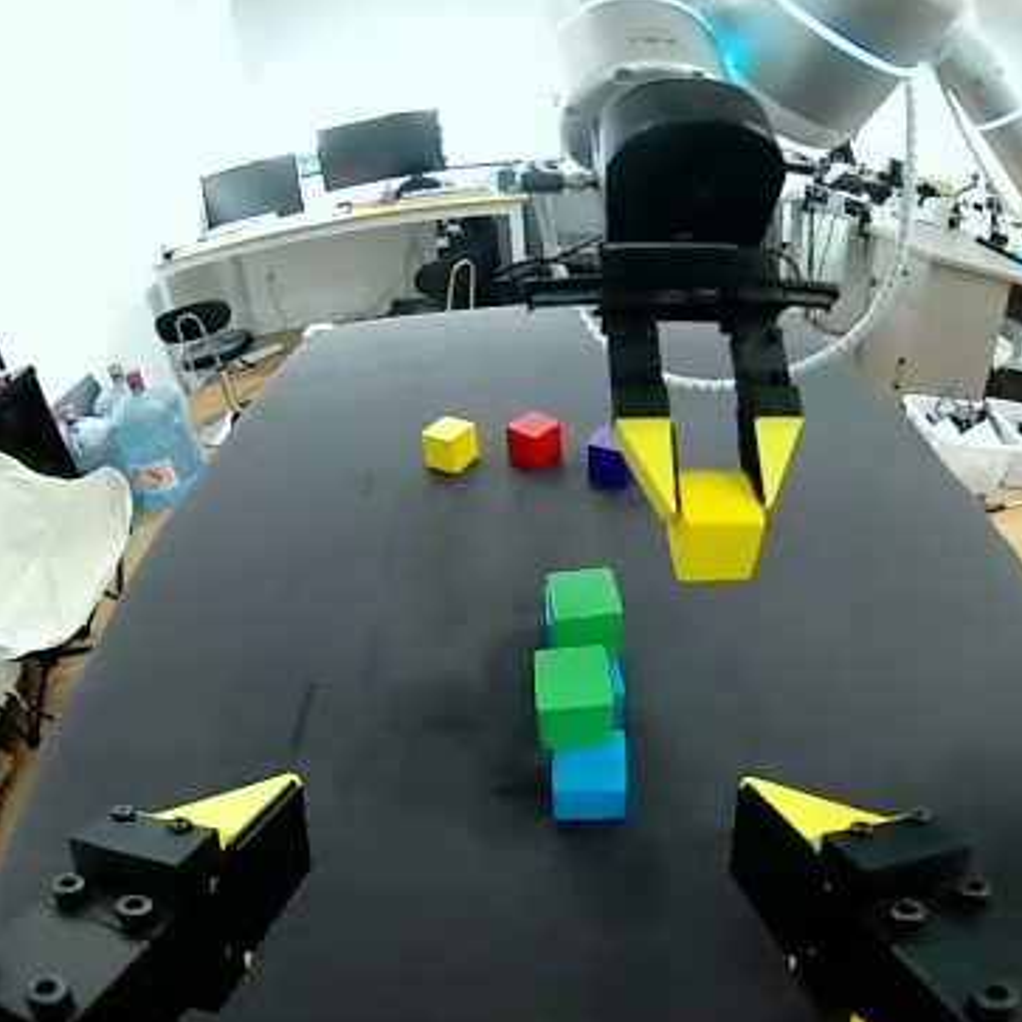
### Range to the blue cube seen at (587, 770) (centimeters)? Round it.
23

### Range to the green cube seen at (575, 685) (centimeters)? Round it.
23

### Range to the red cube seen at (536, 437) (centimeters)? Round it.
43

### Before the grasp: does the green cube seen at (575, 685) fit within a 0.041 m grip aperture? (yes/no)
Yes

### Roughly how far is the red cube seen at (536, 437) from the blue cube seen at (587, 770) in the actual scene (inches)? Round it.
11

